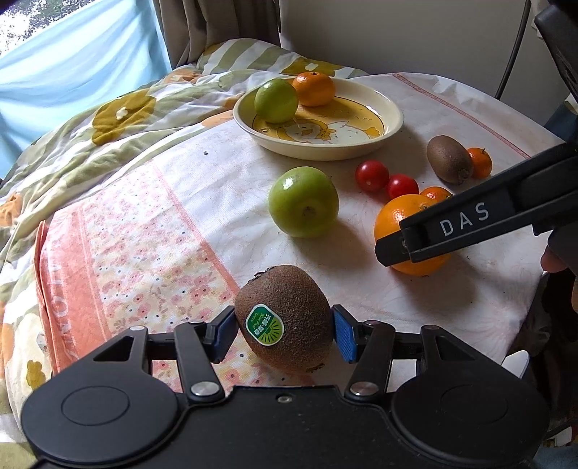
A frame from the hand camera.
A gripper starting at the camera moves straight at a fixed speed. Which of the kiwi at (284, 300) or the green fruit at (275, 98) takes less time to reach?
the kiwi
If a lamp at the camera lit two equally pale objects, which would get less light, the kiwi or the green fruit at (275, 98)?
the green fruit
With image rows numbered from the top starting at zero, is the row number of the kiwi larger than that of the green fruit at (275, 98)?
yes
